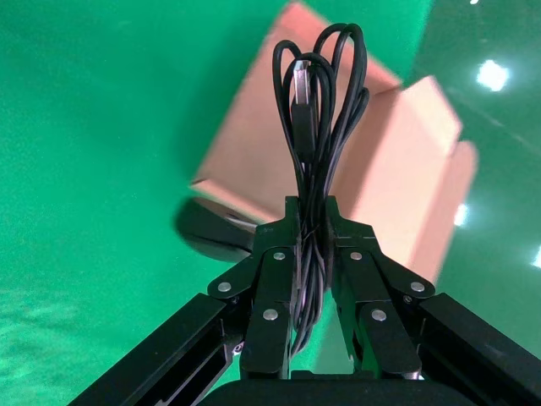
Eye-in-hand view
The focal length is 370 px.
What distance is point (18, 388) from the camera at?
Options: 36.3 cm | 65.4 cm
36.3 cm

